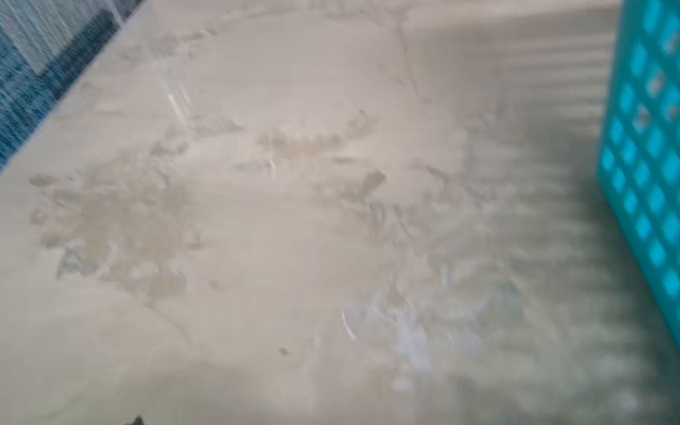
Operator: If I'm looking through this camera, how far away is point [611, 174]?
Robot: 0.153 m.
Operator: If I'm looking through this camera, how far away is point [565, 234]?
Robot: 0.154 m.
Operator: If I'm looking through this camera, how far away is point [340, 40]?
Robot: 0.278 m.
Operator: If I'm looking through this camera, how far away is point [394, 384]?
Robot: 0.124 m.
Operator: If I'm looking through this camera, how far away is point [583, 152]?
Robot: 0.180 m.
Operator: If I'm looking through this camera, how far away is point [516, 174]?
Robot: 0.176 m.
